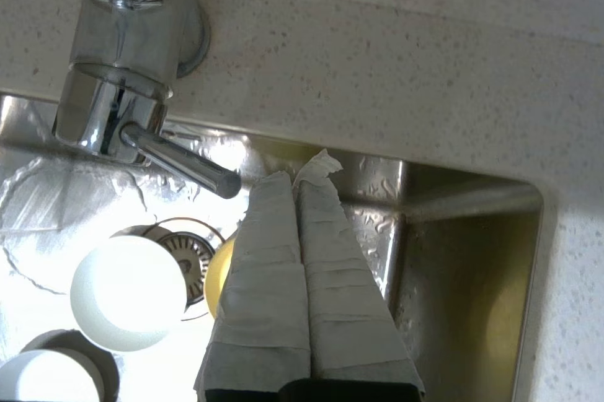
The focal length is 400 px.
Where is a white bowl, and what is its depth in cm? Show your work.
Location: (127, 293)
Endpoints: (75, 321), (178, 266)
Size in pixels = sqrt((178 - 75)^2 + (321 - 266)^2) = 117 px
Real size ≈ 12.1 cm
Depth = focal length * real size / size in pixels = 400 * 12.1 / 117 = 41.4 cm
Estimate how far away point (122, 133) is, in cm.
17.9
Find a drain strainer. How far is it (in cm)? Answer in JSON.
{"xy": [190, 260], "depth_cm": 44.8}
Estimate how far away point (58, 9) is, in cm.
24.4
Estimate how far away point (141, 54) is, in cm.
17.3
